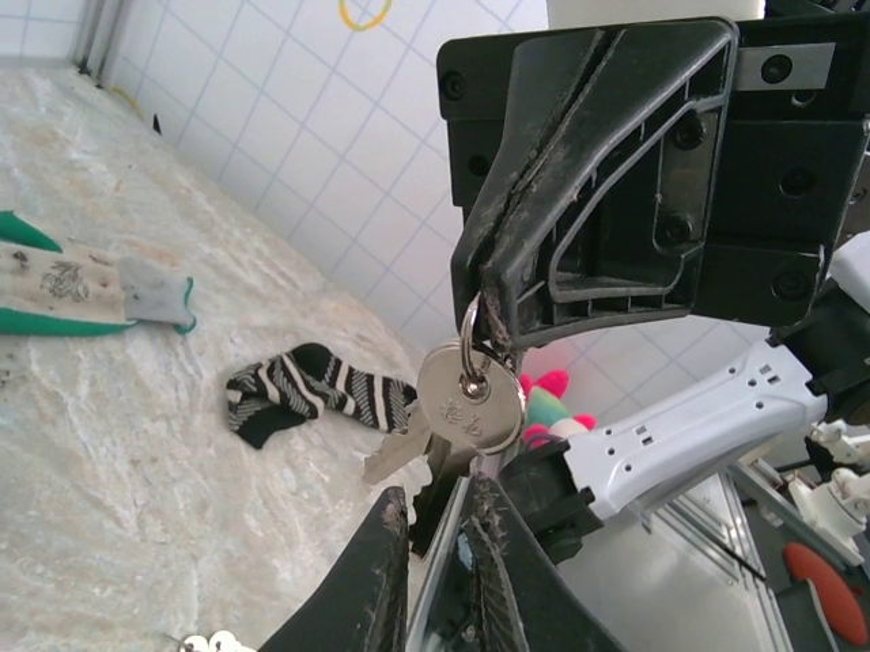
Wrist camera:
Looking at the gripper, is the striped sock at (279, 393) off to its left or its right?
left
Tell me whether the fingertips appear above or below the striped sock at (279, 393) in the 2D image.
below
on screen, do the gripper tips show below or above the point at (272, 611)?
above
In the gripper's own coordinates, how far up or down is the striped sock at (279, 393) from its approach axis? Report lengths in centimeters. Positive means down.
20.8
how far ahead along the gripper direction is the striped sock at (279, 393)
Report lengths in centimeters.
34.1
